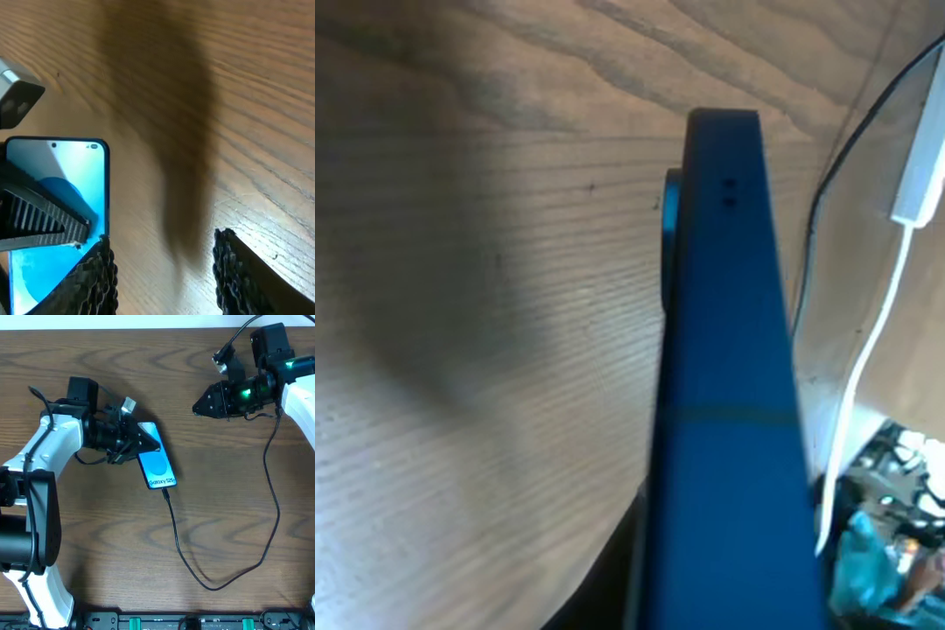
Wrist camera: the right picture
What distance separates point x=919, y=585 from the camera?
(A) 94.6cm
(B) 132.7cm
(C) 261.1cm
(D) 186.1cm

D

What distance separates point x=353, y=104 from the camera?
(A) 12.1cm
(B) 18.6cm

A

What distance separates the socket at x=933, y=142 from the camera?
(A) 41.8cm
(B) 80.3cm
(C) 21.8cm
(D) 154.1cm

A

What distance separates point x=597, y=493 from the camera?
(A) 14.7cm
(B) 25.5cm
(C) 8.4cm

B

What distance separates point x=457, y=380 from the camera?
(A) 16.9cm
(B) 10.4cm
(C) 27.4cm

A

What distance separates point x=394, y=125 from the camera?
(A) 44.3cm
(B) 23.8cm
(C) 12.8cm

C

